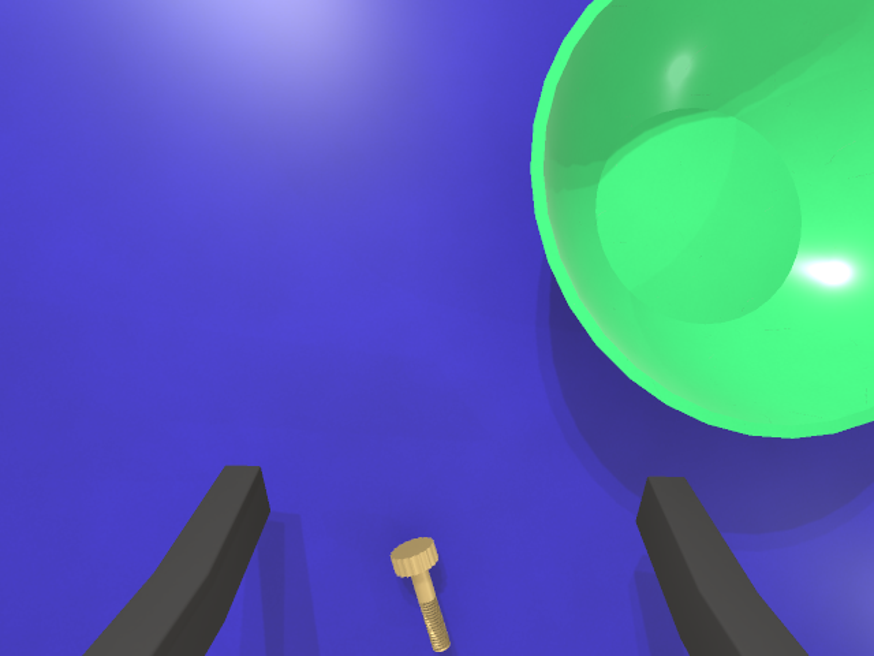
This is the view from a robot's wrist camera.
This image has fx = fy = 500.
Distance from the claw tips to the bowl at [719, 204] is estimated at 11.6 cm.
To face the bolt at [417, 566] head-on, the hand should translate 0.8 cm left and 2.0 cm down.
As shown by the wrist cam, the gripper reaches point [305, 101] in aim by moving up.
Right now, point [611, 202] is 9.4 cm from the gripper tips.
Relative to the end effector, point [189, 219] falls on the left.
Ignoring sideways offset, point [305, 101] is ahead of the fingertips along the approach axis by 6.7 cm.
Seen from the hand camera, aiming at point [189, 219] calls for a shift up.
